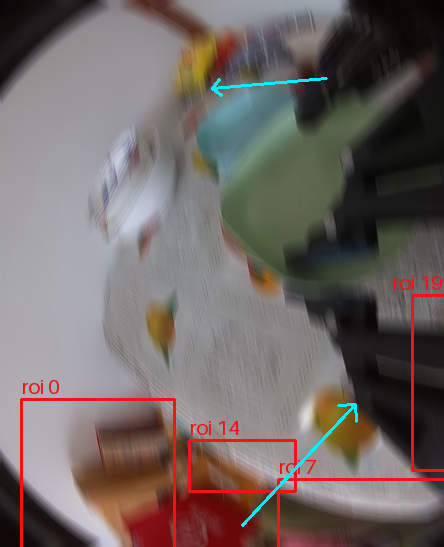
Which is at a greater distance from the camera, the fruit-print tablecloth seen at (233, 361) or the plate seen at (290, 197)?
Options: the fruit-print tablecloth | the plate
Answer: the fruit-print tablecloth
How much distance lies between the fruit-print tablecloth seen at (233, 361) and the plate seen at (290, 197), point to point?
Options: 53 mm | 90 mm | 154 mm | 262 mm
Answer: 154 mm
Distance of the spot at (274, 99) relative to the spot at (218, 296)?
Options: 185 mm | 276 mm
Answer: 276 mm
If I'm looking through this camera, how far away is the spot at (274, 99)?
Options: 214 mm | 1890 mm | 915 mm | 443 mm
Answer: 214 mm
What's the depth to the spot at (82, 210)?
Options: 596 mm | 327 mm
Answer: 327 mm
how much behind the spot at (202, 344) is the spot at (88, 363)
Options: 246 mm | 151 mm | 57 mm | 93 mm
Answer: 151 mm
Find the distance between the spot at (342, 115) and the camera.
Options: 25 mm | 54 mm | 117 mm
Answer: 117 mm
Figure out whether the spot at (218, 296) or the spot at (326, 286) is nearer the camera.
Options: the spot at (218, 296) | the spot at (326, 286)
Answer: the spot at (326, 286)
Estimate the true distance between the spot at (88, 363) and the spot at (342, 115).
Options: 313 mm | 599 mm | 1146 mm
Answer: 599 mm
